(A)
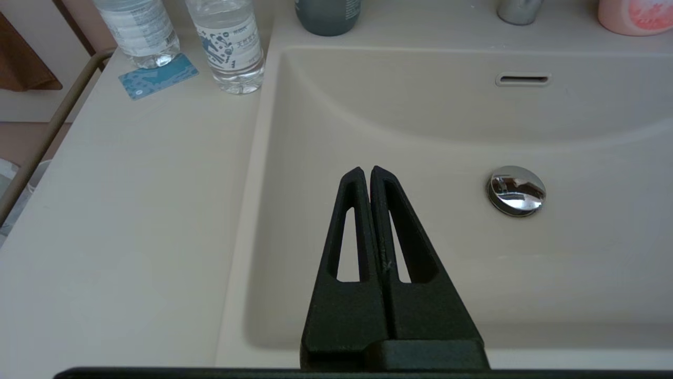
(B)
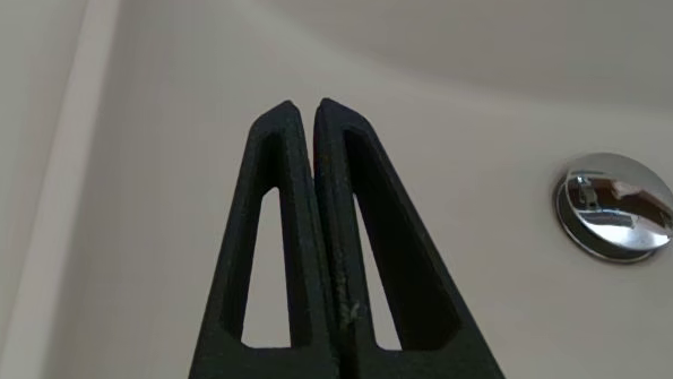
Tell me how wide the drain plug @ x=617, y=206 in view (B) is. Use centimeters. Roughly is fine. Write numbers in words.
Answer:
Seven centimetres
